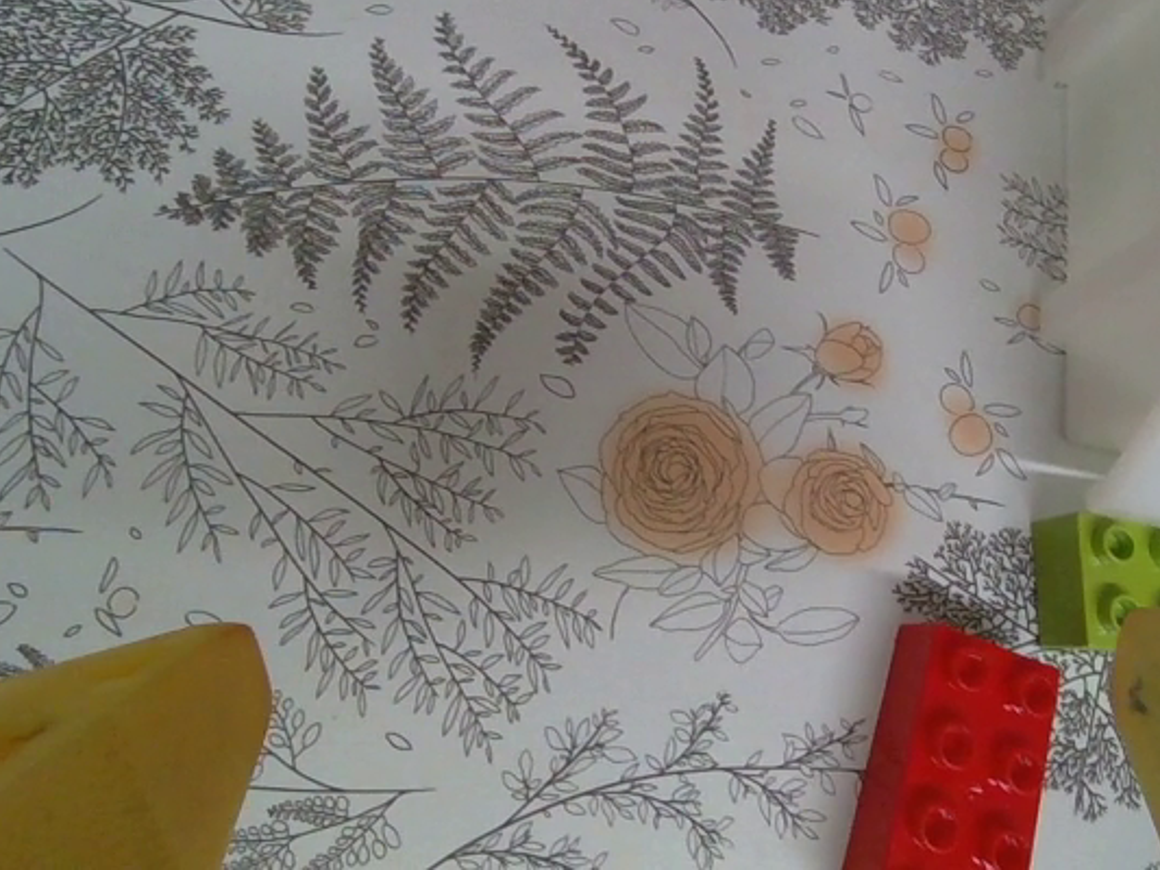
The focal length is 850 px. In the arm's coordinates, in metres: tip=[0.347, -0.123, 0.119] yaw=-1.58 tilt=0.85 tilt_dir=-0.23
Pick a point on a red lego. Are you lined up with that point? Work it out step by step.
Red lego: pixel (960, 744)
Spot straight below the gripper: (576, 670)
Gap right in the picture ≈ 0.080 m
Gap up in the picture ≈ -0.017 m
Picture right, in the arm's axes = (cos(yaw), sin(yaw)) = (cos(-1.58), sin(-1.58)) = (-0.009, -1.000)
Picture up, in the arm's axes = (-sin(yaw), cos(yaw)) = (1.000, -0.009)
Move = gap right · picture right + gap up · picture up = 0.080 · (-0.009, -1.000) + (-0.017) · (1.000, -0.009) = (-0.018, -0.080) m
New position = tip + move = (0.347, -0.123) + (-0.018, -0.080) = (0.329, -0.203) m
Distance to move = √((-0.018)² + (-0.080)²) = 0.082 m
Lined up (within 0.02 m)? 0.082 ≥ 0.02, so no
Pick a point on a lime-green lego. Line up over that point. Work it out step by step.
Lime-green lego: pixel (1106, 566)
Spot straight below the gripper: (576, 670)
Gap right in the picture ≈ 0.124 m
Gap up in the picture ≈ 0.020 m
Picture right, in the arm's axes = (cos(yaw), sin(yaw)) = (cos(-1.58), sin(-1.58)) = (-0.009, -1.000)
Picture up, in the arm's axes = (-sin(yaw), cos(yaw)) = (1.000, -0.009)
Move = gap right · picture right + gap up · picture up = 0.124 · (-0.009, -1.000) + 0.020 · (1.000, -0.009) = (0.019, -0.124) m
New position = tip + move = (0.347, -0.123) + (0.019, -0.124) = (0.366, -0.247) m
Distance to move = √(0.019² + (-0.124)²) = 0.125 m
Lined up before moving (within 0.02 m)? 0.125 ≥ 0.02, so no
